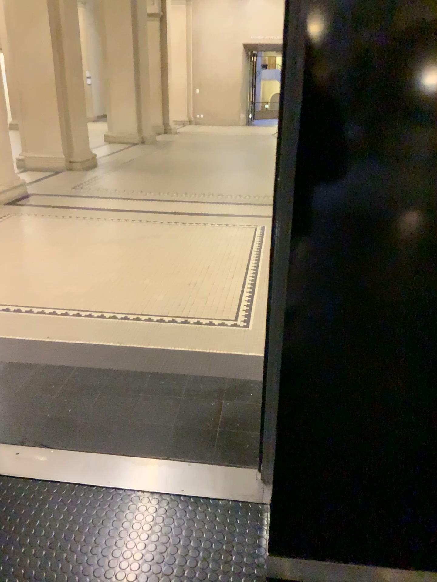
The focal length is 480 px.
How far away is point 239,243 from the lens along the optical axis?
457 centimetres

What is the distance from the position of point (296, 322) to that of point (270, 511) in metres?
0.70

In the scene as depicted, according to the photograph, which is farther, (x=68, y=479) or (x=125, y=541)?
(x=68, y=479)

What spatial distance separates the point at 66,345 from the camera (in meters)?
2.74

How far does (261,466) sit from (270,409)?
356mm

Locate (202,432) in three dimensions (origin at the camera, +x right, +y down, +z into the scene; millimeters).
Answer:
(-64, 632, 2076)

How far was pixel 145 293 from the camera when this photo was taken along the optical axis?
3.48m

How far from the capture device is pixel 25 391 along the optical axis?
2.34 metres

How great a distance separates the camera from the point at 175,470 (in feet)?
6.11

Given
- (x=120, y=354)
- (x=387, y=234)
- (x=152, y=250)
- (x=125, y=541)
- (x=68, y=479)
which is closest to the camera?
(x=387, y=234)

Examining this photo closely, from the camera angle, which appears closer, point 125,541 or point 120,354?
point 125,541

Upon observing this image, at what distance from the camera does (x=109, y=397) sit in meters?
2.30

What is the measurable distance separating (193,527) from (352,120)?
1.38 meters

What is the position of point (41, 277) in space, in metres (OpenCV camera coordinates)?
(-1.37, -0.06, 3.75)

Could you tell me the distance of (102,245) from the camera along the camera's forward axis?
177 inches

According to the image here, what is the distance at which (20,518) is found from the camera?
1.67 metres

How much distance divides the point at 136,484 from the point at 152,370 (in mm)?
791

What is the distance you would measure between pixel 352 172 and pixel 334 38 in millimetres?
258

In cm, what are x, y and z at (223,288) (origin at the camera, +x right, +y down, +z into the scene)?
(4, 3, 356)

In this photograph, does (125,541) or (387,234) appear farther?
(125,541)

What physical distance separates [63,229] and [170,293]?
6.65ft

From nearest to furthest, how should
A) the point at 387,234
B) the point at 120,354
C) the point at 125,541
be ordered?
the point at 387,234, the point at 125,541, the point at 120,354

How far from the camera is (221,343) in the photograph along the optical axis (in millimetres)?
2807
